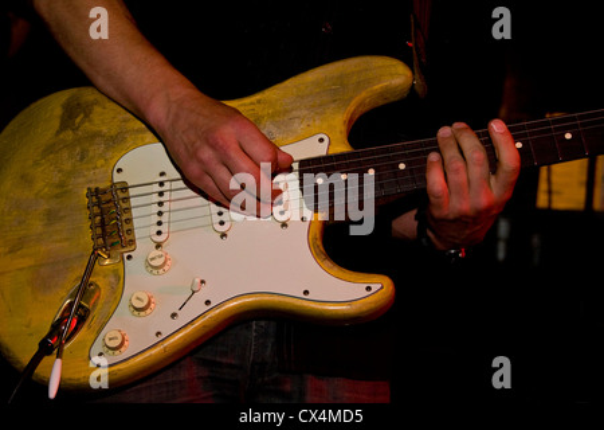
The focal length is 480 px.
> Say which is physically larger, the single-coil pickup seen at (161, 210) or the white pickguard. Return JSON.
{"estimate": "white pickguard"}
> Give your best guess for how wide the single-coil pickup seen at (161, 210) is. Measure in cm. No need to be exact. Return JSON.
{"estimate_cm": 2}
> How long is it, the guitar bridge (cm)? No need to be exact. Return JSON.
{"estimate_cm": 8}
> Give me the range from the camera to the white pickguard. Measure in cm. No need to be exact. Return JSON.
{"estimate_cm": 49}
